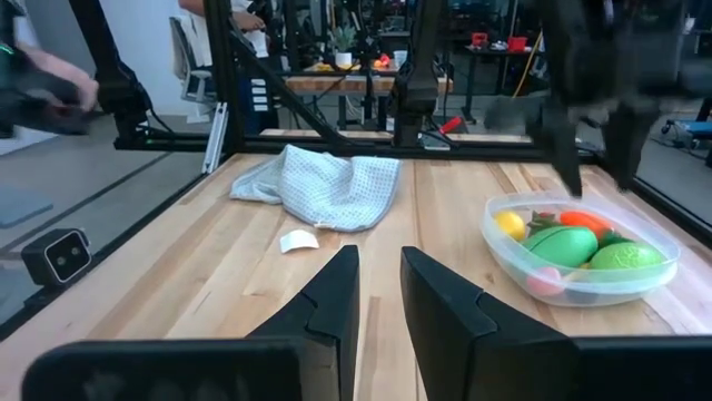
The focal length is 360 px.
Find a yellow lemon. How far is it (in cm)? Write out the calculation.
Location: (511, 223)
Endpoints: (497, 213), (524, 233)
Size in the image = sqrt((524 - 497)^2 + (233 - 213)^2) = 34 px
Real size ≈ 3.6 cm
Distance from the camera = focal length * real size / size in the image = 360 * 3.6 / 34 = 38.1 cm
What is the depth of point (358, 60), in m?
1.922
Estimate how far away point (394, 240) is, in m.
0.465
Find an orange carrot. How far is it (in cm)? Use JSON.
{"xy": [584, 219], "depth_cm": 42.3}
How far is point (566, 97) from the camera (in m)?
0.311
